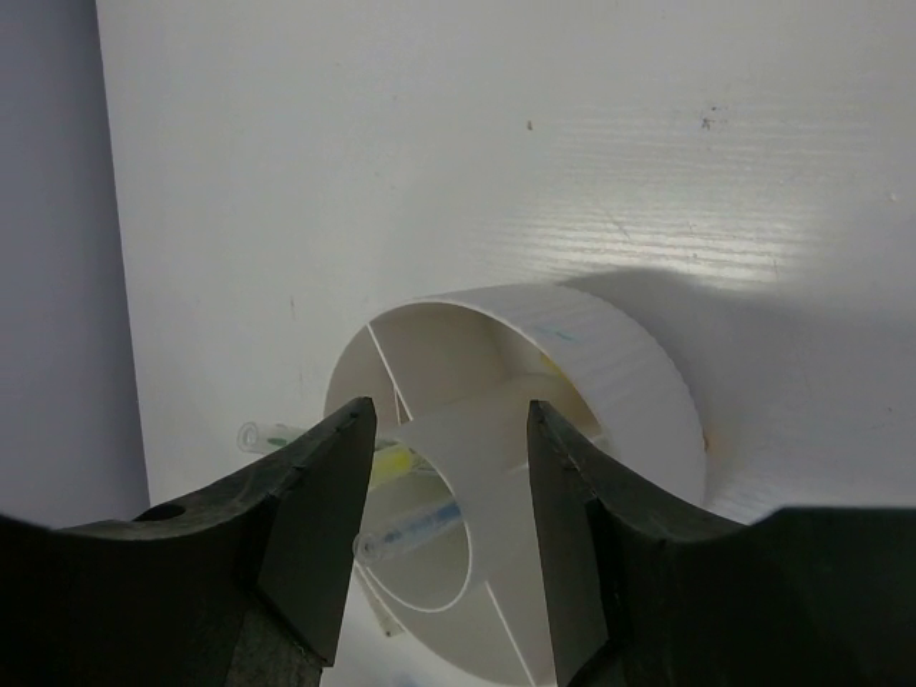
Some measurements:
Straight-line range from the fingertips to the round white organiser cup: 76 millimetres.
